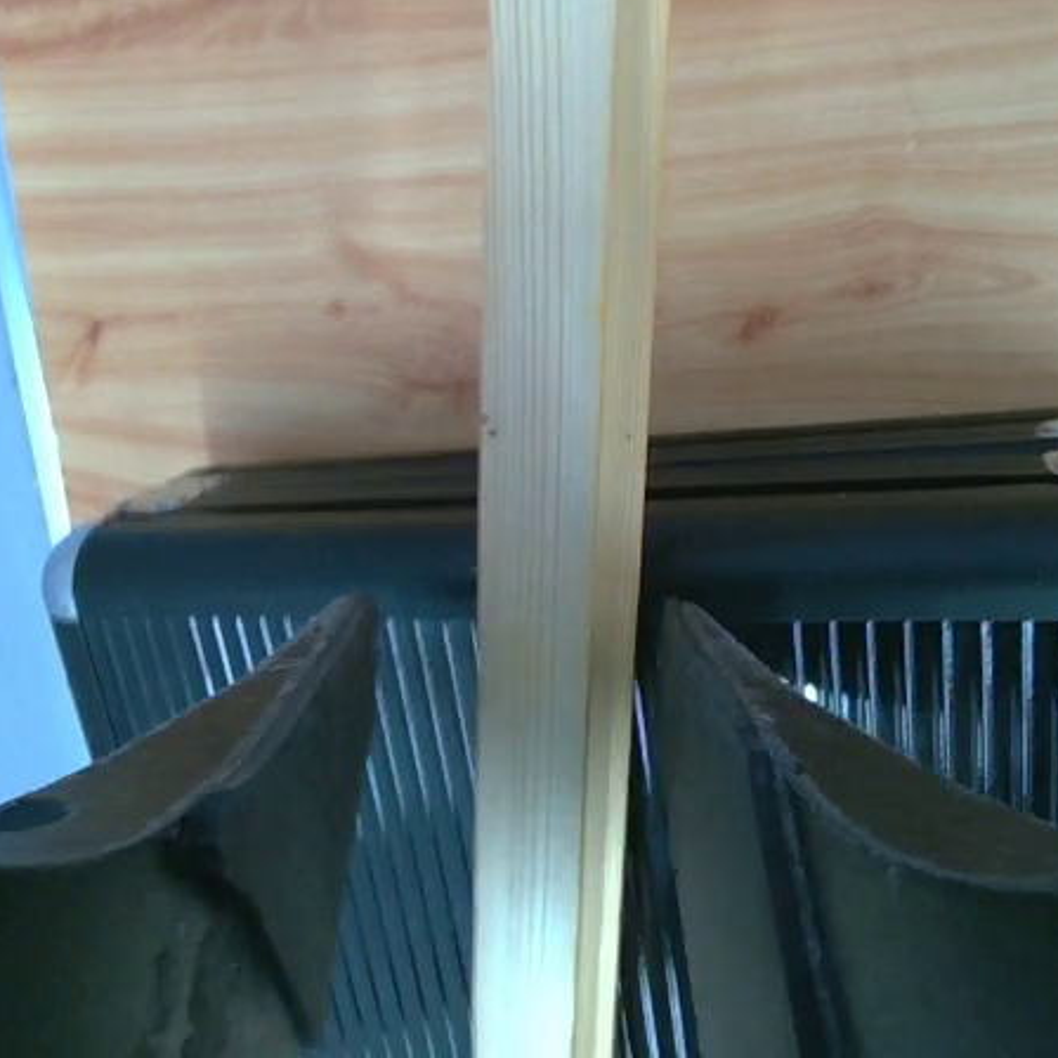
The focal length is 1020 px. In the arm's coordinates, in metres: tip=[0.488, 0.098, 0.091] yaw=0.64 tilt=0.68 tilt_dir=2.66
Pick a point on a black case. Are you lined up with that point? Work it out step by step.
Black case: pixel (1002, 575)
Where the gripper would land if it went straight down: (513, 620)
Offset right in the image ≈ 0.065 m
Offset up in the image ≈ 0.012 m
Image right, in the arm's axes = (cos(yaw), sin(yaw)) = (cos(0.64), sin(0.64)) = (0.802, 0.597)
Image up, in the arm's axes = (-sin(yaw), cos(yaw)) = (-0.597, 0.802)
Move = offset right × image right + offset up × image up = 0.065 × (0.802, 0.597) + 0.012 × (-0.597, 0.802) = (0.045, 0.048) m
Goal = tip + move = (0.488, 0.098) + (0.045, 0.048) = (0.533, 0.146) m
Distance to move = √(0.045² + 0.048²) = 0.066 m
Lined up (within 0.02 m)? 0.066 ≥ 0.02, so no
